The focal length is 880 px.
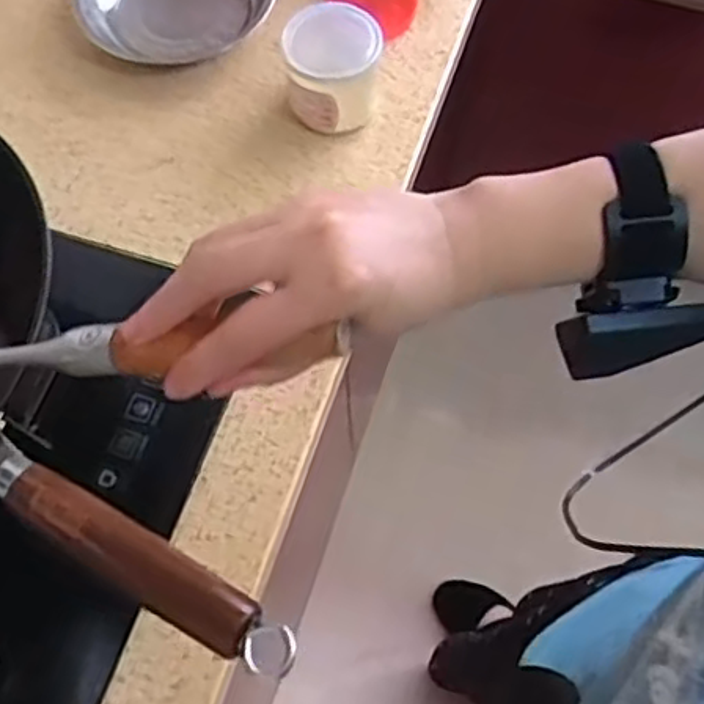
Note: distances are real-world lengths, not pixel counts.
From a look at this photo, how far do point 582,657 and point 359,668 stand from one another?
978mm

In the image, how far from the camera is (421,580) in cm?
141.5

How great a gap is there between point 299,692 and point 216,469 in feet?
2.562

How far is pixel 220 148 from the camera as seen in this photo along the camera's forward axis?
0.813m

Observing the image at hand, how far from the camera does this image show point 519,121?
1230mm

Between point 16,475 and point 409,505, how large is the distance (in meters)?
0.955

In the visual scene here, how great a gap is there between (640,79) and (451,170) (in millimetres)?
298

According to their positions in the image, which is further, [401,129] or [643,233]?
[401,129]

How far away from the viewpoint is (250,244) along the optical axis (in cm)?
34.2

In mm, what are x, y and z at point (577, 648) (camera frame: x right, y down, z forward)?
(119, 154, 475)

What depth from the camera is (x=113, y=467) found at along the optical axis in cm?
69.5

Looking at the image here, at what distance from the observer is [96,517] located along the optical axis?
48.1 cm

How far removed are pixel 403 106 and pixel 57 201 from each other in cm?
33.3

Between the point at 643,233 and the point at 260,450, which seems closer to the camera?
the point at 643,233

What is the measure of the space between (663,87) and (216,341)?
101.4cm

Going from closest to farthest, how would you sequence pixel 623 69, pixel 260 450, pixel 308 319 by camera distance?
pixel 308 319 → pixel 260 450 → pixel 623 69

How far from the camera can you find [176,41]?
0.864 metres

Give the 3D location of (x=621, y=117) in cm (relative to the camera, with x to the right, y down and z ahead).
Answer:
(38.8, -33.7, 122.0)

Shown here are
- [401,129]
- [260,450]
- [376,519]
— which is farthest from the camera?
[376,519]

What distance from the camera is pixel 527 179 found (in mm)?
386

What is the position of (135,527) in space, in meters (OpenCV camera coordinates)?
(-0.114, 0.091, 0.481)

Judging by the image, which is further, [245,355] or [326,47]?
[326,47]

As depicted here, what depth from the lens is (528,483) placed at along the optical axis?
138.6 centimetres
